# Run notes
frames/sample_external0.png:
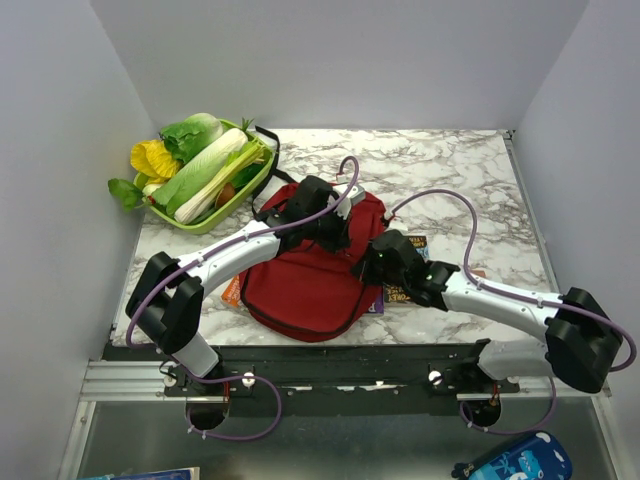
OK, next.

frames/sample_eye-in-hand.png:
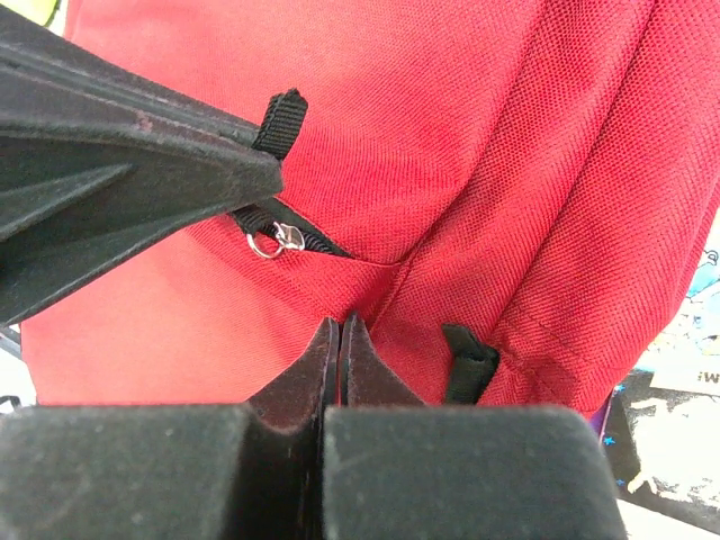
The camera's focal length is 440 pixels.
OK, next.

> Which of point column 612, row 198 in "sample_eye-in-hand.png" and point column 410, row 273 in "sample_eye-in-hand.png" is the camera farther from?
Point column 410, row 273 in "sample_eye-in-hand.png", I'd say.
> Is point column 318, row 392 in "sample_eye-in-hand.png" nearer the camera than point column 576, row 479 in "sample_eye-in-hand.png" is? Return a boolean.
False
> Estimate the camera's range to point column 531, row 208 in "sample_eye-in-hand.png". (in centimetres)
Roughly 12.6 cm from the viewpoint.
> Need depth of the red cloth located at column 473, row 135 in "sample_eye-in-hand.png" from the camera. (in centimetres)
The camera is 12.2 cm from the red cloth located at column 473, row 135 in "sample_eye-in-hand.png".
